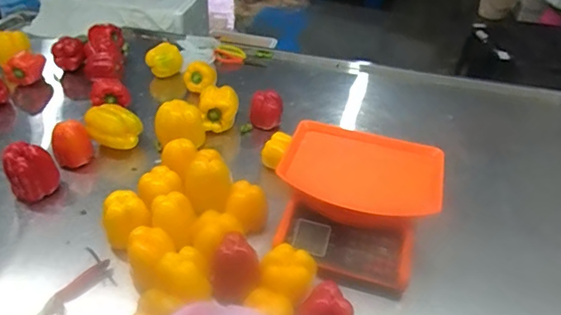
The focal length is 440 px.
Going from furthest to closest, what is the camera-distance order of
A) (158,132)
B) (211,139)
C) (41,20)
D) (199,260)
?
(41,20)
(211,139)
(158,132)
(199,260)

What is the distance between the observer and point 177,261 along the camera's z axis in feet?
2.203

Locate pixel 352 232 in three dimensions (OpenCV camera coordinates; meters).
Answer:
(0.122, 0.125, 0.747)

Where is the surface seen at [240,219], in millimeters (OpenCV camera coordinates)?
(-71, 110, 784)

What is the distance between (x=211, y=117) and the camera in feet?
3.374

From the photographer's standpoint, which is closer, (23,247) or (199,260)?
(199,260)

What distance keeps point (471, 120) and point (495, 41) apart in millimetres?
903

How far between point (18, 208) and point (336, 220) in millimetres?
596

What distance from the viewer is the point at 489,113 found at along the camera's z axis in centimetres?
114.5

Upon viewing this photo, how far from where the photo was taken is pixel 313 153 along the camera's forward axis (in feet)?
2.673

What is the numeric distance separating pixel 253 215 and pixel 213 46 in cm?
69.6

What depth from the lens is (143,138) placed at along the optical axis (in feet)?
3.174

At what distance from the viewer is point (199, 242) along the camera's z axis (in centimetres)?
75.0

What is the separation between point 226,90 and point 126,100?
0.803ft

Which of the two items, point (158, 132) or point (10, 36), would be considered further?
point (10, 36)

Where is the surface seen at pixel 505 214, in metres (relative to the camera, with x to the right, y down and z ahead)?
(0.444, 0.113, 0.877)

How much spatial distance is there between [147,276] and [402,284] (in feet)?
1.318

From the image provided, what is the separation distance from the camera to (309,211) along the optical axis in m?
0.756

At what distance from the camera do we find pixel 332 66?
49.71 inches

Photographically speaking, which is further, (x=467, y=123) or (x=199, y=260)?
(x=467, y=123)

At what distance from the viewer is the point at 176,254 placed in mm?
675

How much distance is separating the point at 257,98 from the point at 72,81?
539mm

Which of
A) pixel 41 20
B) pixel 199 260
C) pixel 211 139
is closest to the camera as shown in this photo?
pixel 199 260
